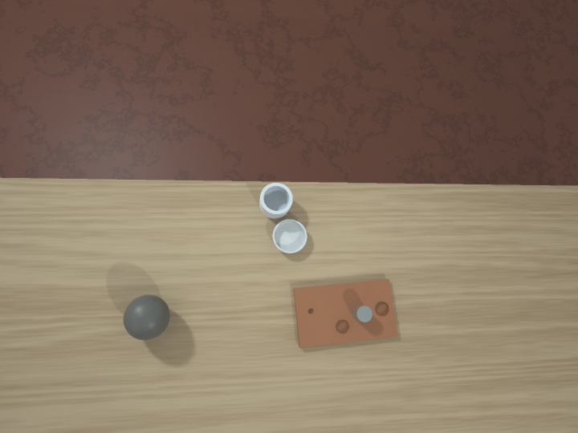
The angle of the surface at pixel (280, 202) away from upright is 90°.
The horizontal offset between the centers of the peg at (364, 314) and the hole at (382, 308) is 3.4 centimeters.
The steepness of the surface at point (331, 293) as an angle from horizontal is 0°.
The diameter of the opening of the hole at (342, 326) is 2.0 centimeters.
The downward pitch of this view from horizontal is 75°.
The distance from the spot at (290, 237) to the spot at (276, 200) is 5.9 centimeters.
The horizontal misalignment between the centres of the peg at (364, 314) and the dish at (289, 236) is 14.9 centimeters.
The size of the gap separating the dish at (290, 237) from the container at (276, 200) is 0.7 centimeters.
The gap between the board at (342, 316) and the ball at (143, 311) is 16.9 centimeters.
